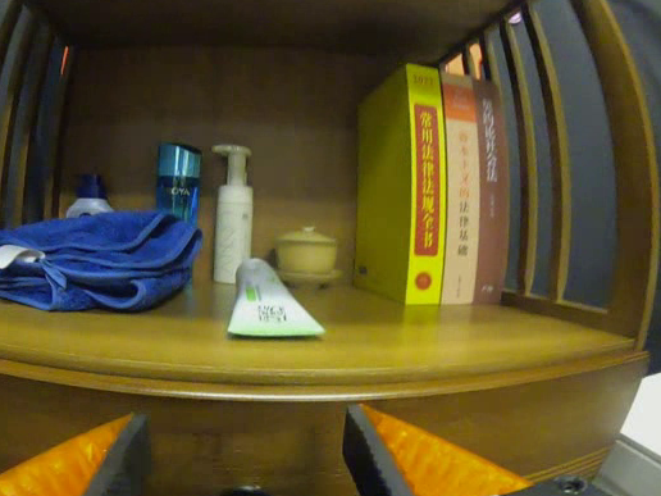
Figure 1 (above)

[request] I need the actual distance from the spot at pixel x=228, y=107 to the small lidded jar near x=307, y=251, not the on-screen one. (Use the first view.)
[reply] 24.8 cm.
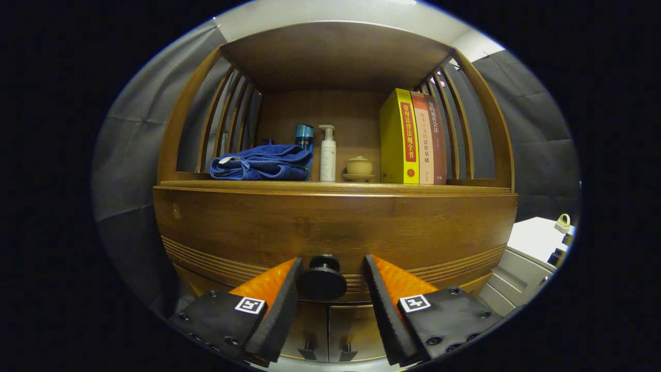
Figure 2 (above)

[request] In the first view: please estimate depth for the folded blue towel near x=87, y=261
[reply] 25.9 cm.
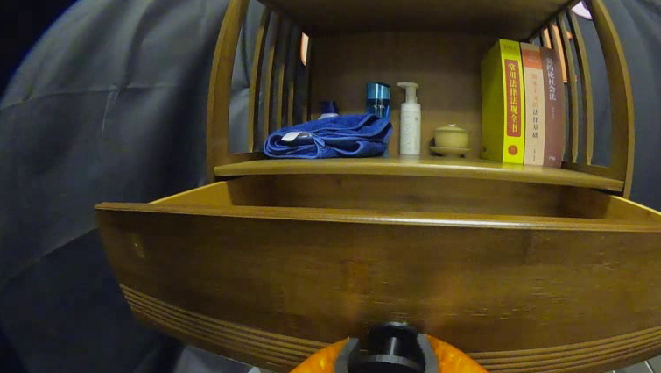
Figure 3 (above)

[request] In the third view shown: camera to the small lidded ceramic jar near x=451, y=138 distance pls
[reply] 55.8 cm.
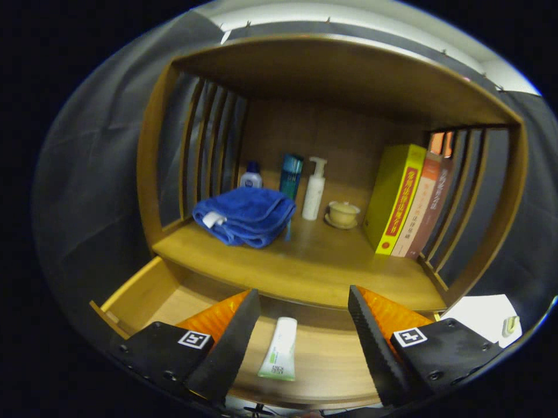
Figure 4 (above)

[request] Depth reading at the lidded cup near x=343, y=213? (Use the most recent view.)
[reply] 47.9 cm.
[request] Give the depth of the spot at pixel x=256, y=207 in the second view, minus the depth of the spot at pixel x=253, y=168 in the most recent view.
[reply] -42.7 cm.
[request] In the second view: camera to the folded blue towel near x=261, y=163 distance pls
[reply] 24.9 cm.
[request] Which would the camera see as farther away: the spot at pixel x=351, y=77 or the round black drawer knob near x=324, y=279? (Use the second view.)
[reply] The spot at pixel x=351, y=77.
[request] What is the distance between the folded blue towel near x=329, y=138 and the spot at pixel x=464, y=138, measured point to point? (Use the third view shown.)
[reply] 30.7 cm.
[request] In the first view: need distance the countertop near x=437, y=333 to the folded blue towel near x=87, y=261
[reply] 25.1 cm.
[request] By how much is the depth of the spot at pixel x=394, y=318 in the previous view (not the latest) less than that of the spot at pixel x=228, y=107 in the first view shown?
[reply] 37.9 cm.
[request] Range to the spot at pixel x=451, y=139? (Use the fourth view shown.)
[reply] 28.6 cm.
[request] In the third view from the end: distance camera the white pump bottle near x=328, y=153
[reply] 48.9 cm.
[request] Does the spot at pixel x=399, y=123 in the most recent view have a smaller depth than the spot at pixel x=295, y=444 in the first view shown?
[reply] No.
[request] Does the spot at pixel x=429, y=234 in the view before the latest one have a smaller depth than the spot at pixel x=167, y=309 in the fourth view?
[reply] Yes.
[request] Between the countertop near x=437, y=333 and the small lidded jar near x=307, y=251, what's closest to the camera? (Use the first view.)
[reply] The countertop.
